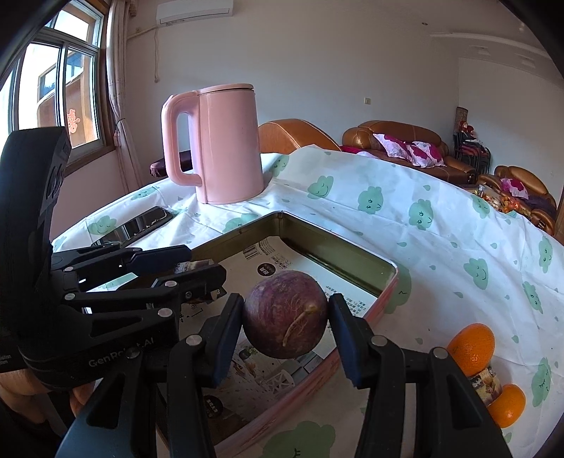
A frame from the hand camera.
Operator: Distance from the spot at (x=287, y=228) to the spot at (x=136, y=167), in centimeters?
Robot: 203.1 centimeters
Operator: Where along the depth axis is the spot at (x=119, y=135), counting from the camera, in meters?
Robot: 1.314 meters
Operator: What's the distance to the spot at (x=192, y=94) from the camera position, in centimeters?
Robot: 26.5 centimeters
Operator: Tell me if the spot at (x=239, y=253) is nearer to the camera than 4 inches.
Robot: No
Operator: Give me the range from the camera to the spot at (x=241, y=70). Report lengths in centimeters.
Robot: 170.8 centimeters
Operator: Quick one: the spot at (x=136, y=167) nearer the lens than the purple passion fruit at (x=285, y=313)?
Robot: No
